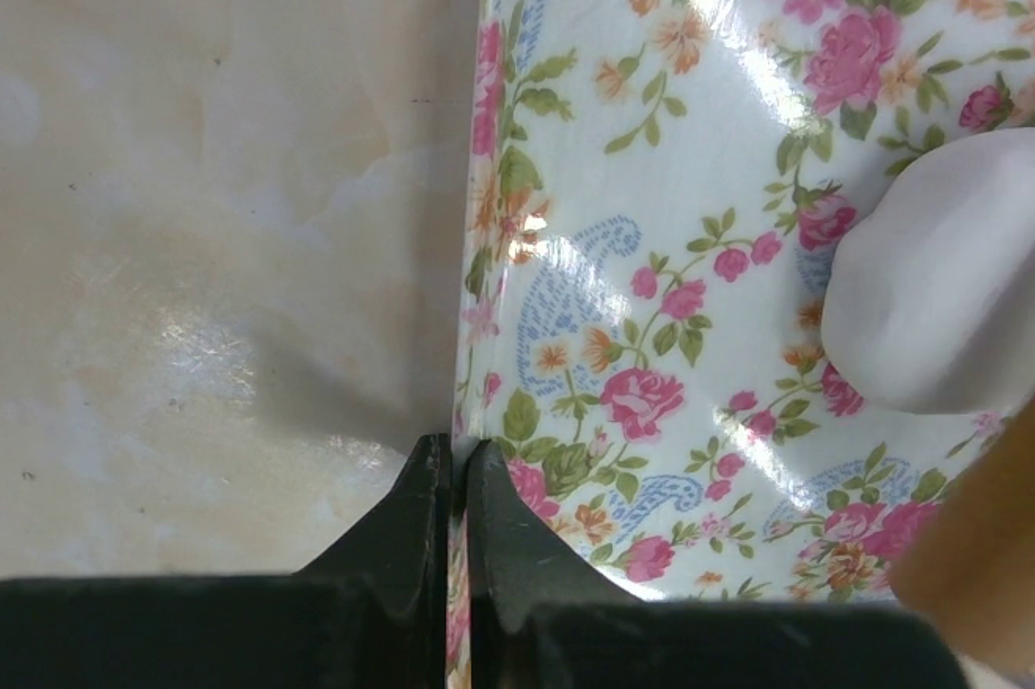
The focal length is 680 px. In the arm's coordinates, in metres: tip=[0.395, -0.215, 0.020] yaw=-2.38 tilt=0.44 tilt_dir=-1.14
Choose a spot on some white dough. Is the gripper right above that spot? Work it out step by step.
White dough: pixel (976, 261)
Where the gripper would land: (456, 456)
Offset right in the picture ≈ 0.096 m
Offset up in the picture ≈ 0.047 m
Picture right, in the arm's axes = (cos(yaw), sin(yaw)) = (cos(-2.38), sin(-2.38)) = (-0.724, -0.690)
Picture up, in the arm's axes = (-sin(yaw), cos(yaw)) = (0.690, -0.724)
Move = offset right * picture right + offset up * picture up = 0.096 * (-0.724, -0.690) + 0.047 * (0.690, -0.724) = (-0.037, -0.100) m
Target = tip + move = (0.395, -0.215) + (-0.037, -0.100) = (0.358, -0.315) m
Distance to move = sqrt((-0.037)^2 + (-0.100)^2) = 0.107 m
Lined up (within 0.02 m)? 0.107 >= 0.02, so no
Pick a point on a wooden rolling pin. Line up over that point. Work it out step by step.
Wooden rolling pin: pixel (1002, 572)
Where the gripper would land: (456, 456)
Offset right in the picture ≈ 0.095 m
Offset up in the picture ≈ -0.003 m
Picture right, in the arm's axes = (cos(yaw), sin(yaw)) = (cos(-2.38), sin(-2.38)) = (-0.724, -0.690)
Picture up, in the arm's axes = (-sin(yaw), cos(yaw)) = (0.690, -0.724)
Move = offset right * picture right + offset up * picture up = 0.095 * (-0.724, -0.690) + (-0.003) * (0.690, -0.724) = (-0.071, -0.063) m
Target = tip + move = (0.395, -0.215) + (-0.071, -0.063) = (0.324, -0.278) m
Distance to move = sqrt((-0.071)^2 + (-0.063)^2) = 0.095 m
Lined up before moving (within 0.02 m)? 0.095 >= 0.02, so no
